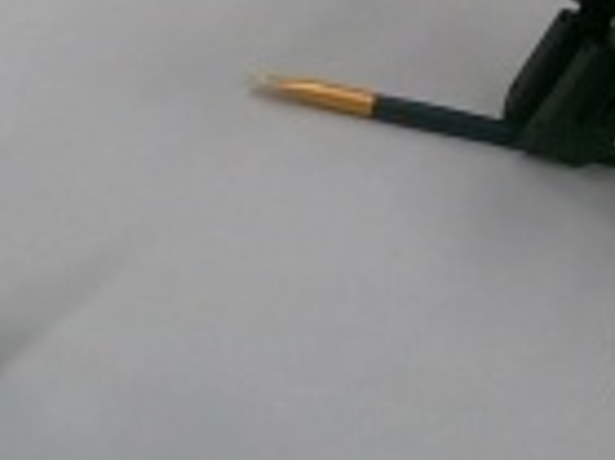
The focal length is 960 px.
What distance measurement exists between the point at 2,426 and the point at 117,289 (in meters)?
0.05

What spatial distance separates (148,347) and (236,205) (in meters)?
0.06

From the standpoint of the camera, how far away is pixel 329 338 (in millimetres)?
240

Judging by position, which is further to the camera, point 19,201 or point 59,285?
point 19,201

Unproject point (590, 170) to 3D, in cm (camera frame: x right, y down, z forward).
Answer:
(8.3, -1.9, 32.0)

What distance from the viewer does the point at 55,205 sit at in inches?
10.11

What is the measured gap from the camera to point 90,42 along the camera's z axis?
329 mm

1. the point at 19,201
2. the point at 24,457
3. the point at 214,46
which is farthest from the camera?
the point at 214,46

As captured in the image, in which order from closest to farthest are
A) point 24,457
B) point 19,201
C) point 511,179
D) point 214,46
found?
point 24,457 < point 19,201 < point 511,179 < point 214,46

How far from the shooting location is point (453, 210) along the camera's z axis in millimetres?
290

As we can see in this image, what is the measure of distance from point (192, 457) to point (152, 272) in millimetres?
57

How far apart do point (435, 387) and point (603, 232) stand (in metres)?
0.09

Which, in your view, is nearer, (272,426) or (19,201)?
(272,426)

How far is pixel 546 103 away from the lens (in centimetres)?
31.3

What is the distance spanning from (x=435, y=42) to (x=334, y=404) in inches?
7.36

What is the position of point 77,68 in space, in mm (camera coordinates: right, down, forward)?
(-77, -54, 314)

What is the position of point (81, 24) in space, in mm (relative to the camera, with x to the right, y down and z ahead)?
(-82, -75, 338)

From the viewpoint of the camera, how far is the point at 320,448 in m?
0.21

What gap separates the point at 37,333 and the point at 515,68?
213mm

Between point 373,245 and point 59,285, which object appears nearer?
point 59,285

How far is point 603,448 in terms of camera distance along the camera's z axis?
23.2cm

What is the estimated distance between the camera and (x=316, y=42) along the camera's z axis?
35.6 cm

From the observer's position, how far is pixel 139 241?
0.25m
